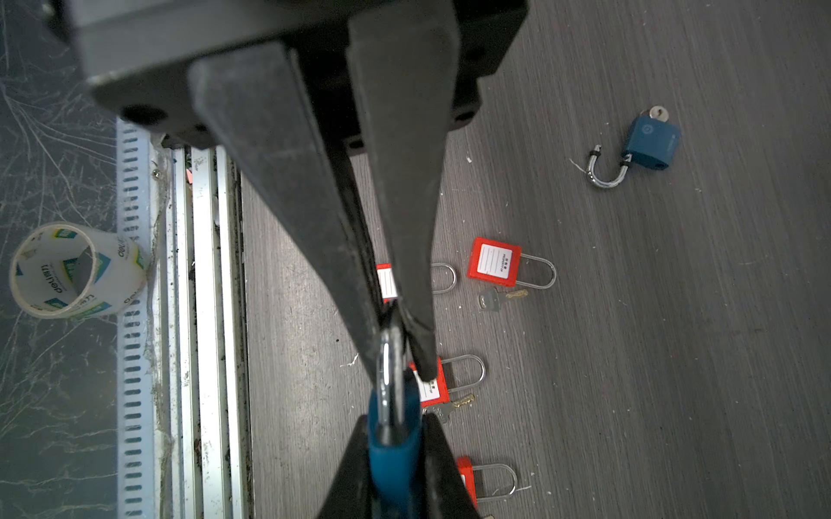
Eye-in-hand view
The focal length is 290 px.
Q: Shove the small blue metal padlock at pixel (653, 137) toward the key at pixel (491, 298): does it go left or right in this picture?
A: Left
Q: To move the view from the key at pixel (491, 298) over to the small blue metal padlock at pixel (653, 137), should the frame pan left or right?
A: Right
